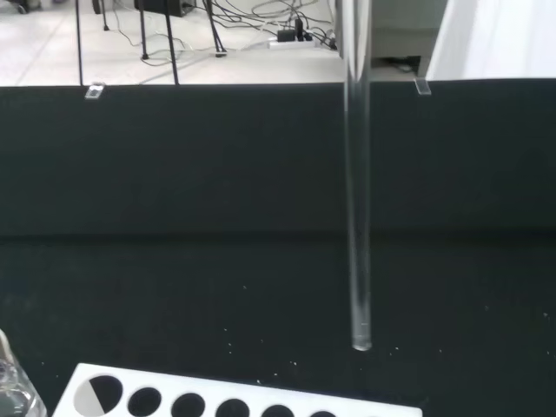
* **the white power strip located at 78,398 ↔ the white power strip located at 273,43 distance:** 2372 mm
